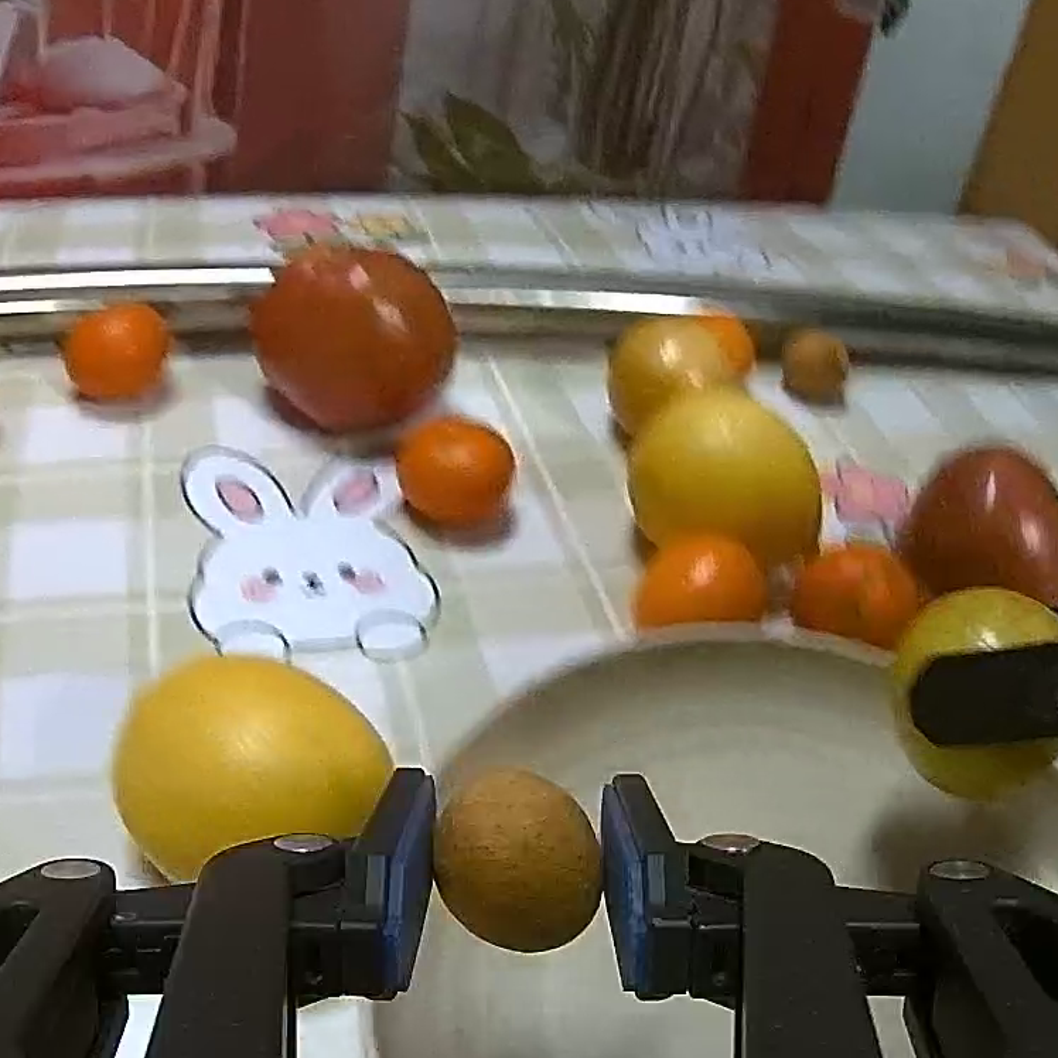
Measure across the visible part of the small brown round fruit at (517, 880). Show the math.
Physical size ≈ 2.5 cm
Endpoints: (517, 770), (517, 951)
Size in pixels = 951 - 770 = 181 px
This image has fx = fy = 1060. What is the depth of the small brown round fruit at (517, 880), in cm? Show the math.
Distance = focal length · physical size / size in pixels = 1060 · 2.5 / 181 = 14.6 cm
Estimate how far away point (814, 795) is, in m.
0.255
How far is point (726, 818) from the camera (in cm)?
24.6
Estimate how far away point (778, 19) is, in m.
0.709
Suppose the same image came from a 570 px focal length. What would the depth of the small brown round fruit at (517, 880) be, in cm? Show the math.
Distance = focal length · physical size / size in pixels = 570 · 2.5 / 181 = 7.9 cm
